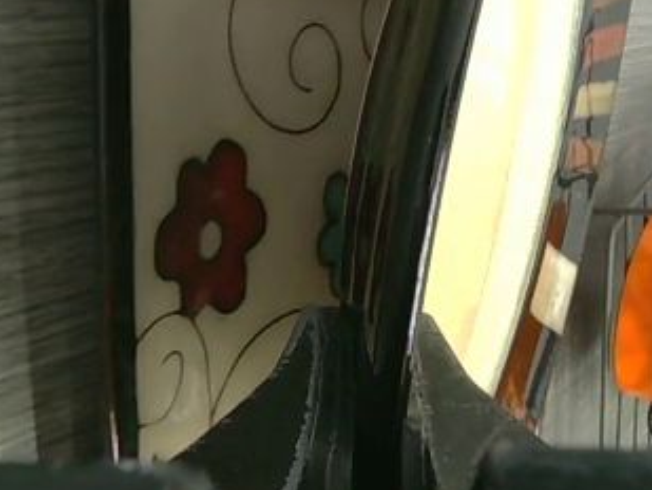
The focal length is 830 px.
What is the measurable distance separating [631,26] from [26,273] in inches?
13.19

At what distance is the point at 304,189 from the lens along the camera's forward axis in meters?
0.205

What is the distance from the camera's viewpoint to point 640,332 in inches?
14.34

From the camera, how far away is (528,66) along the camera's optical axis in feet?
0.705

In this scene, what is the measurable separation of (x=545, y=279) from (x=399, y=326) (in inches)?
6.46

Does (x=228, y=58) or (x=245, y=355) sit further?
(x=245, y=355)

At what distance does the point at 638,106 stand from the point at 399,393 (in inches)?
14.44

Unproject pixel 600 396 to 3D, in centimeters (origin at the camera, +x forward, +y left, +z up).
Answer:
(44.4, -15.0, -8.2)

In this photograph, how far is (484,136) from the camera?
204mm

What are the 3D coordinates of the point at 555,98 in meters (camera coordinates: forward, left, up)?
(0.237, -0.067, 0.043)

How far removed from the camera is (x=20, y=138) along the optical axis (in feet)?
0.503

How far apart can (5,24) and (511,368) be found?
0.176 metres

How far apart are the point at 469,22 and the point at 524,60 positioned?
11.4cm

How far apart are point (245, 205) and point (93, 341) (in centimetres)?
4.3

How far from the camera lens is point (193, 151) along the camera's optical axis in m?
0.169

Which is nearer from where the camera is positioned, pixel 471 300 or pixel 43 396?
pixel 43 396

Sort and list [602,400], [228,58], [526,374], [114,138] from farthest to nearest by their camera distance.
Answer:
[602,400]
[526,374]
[228,58]
[114,138]

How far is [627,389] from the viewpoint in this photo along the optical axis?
0.388 metres

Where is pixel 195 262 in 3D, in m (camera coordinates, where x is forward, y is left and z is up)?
(0.175, 0.027, -0.004)

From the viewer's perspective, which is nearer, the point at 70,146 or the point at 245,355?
the point at 70,146

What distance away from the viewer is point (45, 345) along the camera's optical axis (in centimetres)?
16.6

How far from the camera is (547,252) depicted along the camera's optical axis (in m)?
0.262

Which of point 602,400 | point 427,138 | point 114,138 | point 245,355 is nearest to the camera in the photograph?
point 427,138
